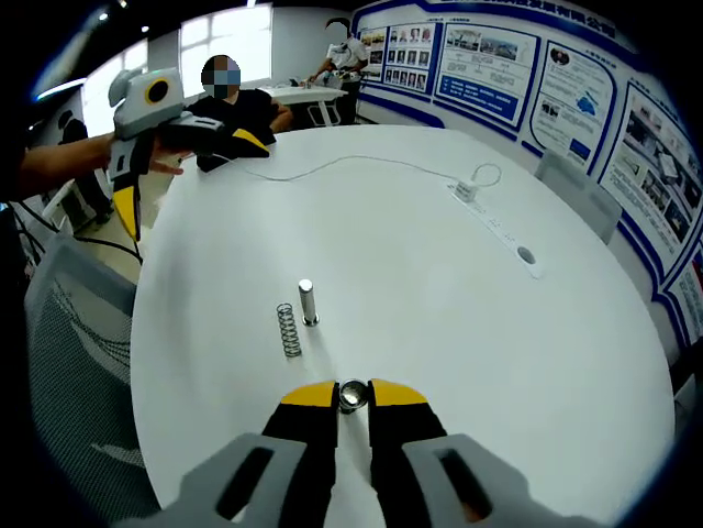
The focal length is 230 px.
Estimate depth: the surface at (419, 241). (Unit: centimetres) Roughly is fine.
31 cm

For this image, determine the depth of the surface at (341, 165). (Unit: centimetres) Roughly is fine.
46 cm

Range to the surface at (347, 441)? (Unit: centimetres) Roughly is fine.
15 cm

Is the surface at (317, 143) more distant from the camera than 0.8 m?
Nope

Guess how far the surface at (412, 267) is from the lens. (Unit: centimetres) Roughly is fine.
28 cm

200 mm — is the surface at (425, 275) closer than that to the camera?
Nope

